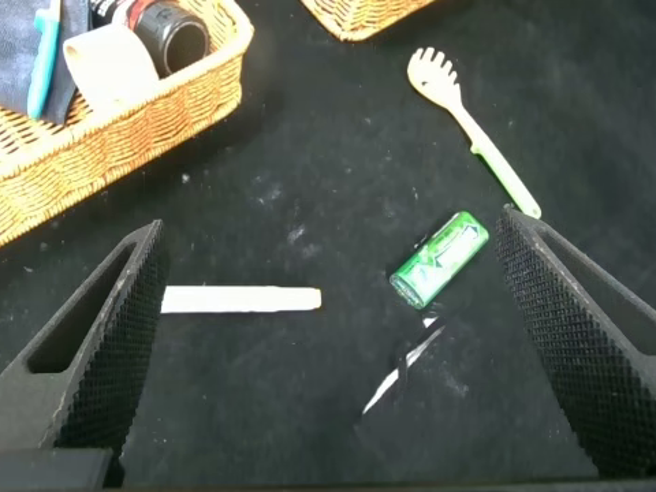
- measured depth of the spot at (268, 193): 0.325 m
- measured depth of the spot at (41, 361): 0.071 m
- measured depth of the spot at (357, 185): 0.348 m
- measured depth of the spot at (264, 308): 0.285 m
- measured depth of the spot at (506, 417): 0.309 m
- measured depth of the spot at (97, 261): 0.276 m
